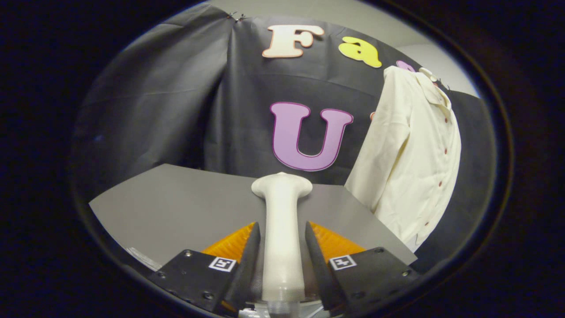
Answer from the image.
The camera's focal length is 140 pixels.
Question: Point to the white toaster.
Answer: Not in frame.

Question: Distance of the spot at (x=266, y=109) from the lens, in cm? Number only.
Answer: 52.3

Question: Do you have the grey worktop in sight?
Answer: Yes.

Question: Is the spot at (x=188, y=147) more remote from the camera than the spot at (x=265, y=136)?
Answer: No.

